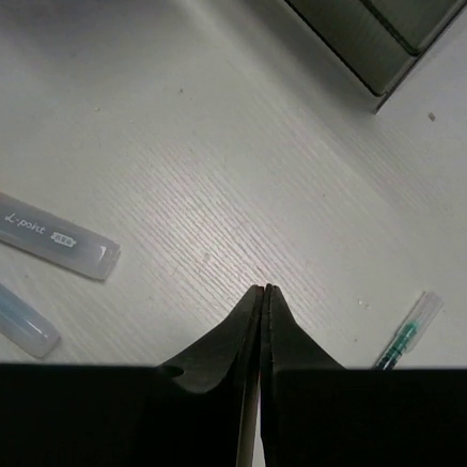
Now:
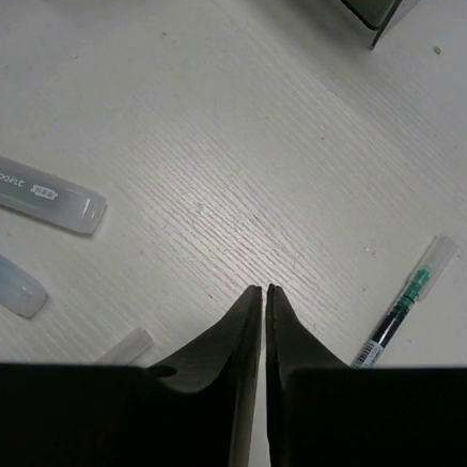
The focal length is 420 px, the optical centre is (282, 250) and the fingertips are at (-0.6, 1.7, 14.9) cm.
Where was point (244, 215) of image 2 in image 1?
[247, 265]
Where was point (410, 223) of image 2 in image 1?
[401, 279]
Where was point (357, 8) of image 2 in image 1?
[363, 75]
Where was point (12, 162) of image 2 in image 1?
[35, 210]
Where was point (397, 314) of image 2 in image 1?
[386, 365]
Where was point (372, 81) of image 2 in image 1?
[372, 143]
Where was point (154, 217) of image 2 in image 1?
[163, 264]
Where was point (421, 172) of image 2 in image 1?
[413, 230]
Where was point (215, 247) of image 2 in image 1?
[219, 295]
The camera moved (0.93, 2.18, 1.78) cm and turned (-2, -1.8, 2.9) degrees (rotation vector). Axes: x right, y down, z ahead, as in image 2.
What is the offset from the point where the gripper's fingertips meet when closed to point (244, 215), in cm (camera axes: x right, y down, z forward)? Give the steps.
In image 1: (247, 265)
Lens distortion: small
With the camera's turn undone = (247, 265) rotated by (2, 1.8, -2.9) degrees = (261, 252)
Disparity in y = 252 - 215 = 37 px
Pixels from centre = 252 - 250 = 2 px
Depth = (focal length * move down - pixels from centre * move ahead) / disparity = (420 * 2.18 - 2 * 1.78) / 37 = (915.6 - 3.56) / 37 = 912.04 / 37 = 24.6 cm
Right of the camera = (x - centre x) * depth / focal length = (244 - 282) * 24.6 / 420 = -2.2 cm
Down from the camera = (y - centre y) * depth / focal length = (215 - 250) * 24.6 / 420 = -2.0 cm
From the fingertips = (right, down, depth) - fingertips = (-2.2, -2.0, 24.6) - (-0.6, 1.7, 14.9) = (-1.6, -3.7, 9.7) cm
Between the fingers? no
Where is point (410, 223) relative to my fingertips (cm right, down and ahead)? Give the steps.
In image 1: (401, 279)
Lens distortion: small
With the camera's turn undone = (401, 279) rotated by (2, 1.8, -2.9) degrees = (416, 258)
Disparity in y = 258 - 223 = 35 px
Pixels from centre = 258 - 250 = 8 px
Depth = (focal length * move down - pixels from centre * move ahead) / disparity = (420 * 2.18 - 8 * 1.78) / 35 = (915.6 - 14.24) / 35 = 901.36 / 35 = 25.8 cm
Right of the camera = (x - centre x) * depth / focal length = (410 - 282) * 25.8 / 420 = 7.9 cm
Down from the camera = (y - centre y) * depth / focal length = (223 - 250) * 25.8 / 420 = -1.7 cm
From the fingertips = (right, down, depth) - fingertips = (7.9, -1.7, 25.8) - (-0.6, 1.7, 14.9) = (8.5, -3.4, 10.9) cm
Between the fingers? no
